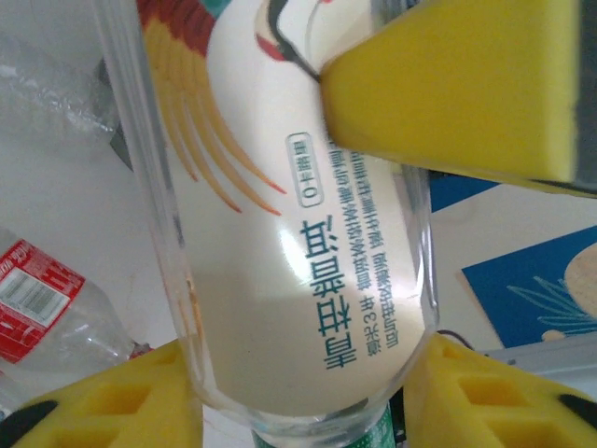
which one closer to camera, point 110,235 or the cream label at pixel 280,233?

the cream label at pixel 280,233

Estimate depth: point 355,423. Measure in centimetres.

7.7 centimetres

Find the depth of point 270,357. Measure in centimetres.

6.9 centimetres

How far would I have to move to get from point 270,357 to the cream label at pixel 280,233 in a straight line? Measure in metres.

0.024 metres

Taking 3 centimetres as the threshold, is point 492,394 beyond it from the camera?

yes

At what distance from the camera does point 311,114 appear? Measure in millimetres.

64 millimetres

